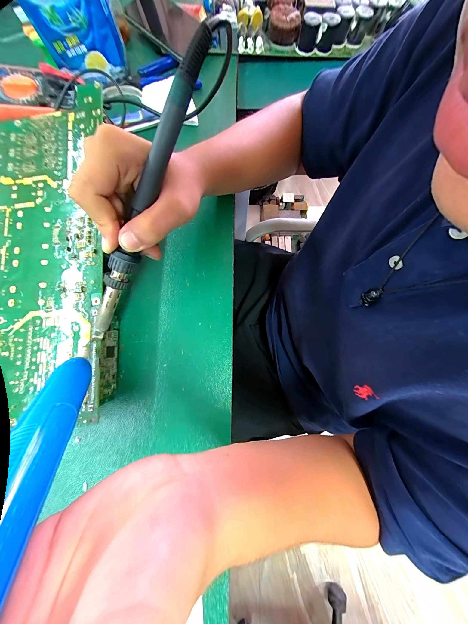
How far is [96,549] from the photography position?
0.281 ft

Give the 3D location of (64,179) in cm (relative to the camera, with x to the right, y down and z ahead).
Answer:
(-18.5, -14.4, 21.9)

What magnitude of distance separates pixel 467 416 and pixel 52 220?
0.388 metres

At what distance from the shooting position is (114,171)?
133 mm

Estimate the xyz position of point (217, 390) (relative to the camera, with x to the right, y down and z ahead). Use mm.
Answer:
(-18, 85, 220)

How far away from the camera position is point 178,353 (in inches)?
9.00

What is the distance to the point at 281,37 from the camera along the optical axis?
0.339 metres

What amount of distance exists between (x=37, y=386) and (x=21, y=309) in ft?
0.256

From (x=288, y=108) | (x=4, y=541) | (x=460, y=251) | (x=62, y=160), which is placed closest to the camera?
(x=4, y=541)

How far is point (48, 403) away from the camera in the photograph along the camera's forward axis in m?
0.129

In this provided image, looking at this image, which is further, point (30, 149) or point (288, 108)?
point (288, 108)

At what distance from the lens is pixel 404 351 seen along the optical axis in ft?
0.524

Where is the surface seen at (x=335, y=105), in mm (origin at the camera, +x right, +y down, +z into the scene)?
(119, -242, 236)

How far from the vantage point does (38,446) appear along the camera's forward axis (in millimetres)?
109

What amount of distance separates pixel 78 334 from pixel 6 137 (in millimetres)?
254

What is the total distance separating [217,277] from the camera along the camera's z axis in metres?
0.251

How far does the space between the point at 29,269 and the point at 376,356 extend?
351 mm

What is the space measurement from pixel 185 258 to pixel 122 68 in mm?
325

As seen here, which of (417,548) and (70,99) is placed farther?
(70,99)

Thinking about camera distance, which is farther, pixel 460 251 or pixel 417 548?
pixel 417 548

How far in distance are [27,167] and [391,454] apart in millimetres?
475

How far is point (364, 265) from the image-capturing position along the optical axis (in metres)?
0.197

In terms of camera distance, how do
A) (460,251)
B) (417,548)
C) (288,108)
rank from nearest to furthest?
1. (460,251)
2. (417,548)
3. (288,108)
